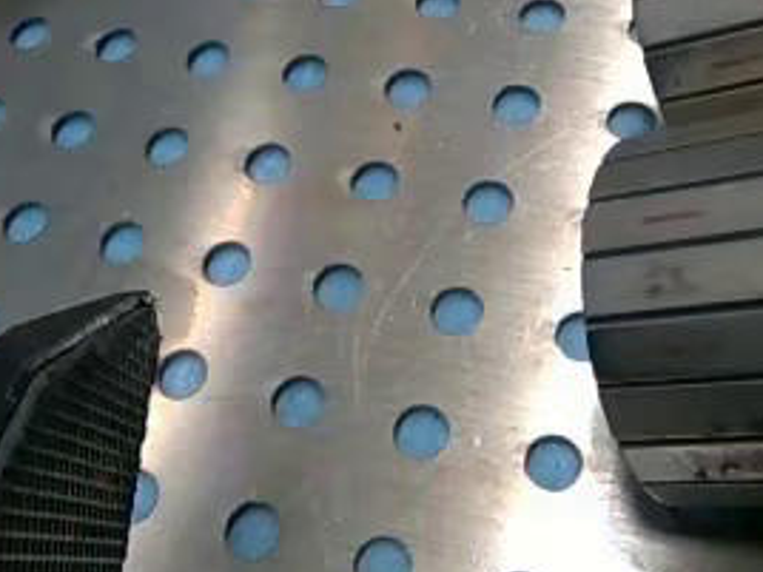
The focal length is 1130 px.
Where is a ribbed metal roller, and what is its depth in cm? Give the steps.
Pixel: (747, 274)
Edge pixels: (750, 119), (758, 503)
Size in pixels = √((758 - 750)² + (503 - 119)²) = 384 px
Actual size ≈ 3.7 cm
Distance = focal length × actual size / size in pixels = 1130 × 3.7 / 384 = 10.9 cm
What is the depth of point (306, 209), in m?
0.155
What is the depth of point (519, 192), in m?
0.153
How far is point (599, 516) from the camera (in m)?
0.127
